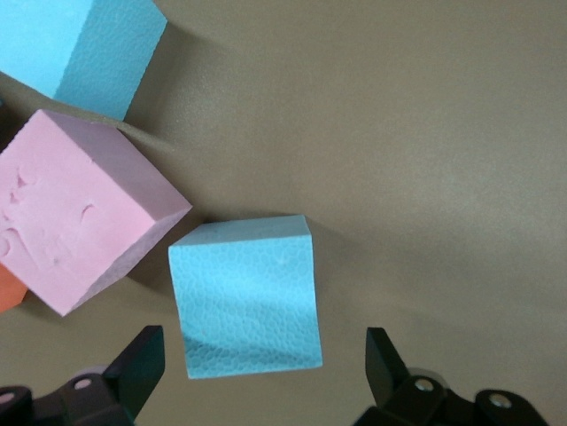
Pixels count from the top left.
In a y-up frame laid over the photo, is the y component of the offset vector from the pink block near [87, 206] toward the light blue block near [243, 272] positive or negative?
negative

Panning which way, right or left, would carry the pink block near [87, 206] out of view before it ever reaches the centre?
right

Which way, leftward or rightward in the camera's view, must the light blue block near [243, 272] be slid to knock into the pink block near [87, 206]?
leftward

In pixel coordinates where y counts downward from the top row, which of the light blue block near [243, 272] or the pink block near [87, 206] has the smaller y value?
the pink block

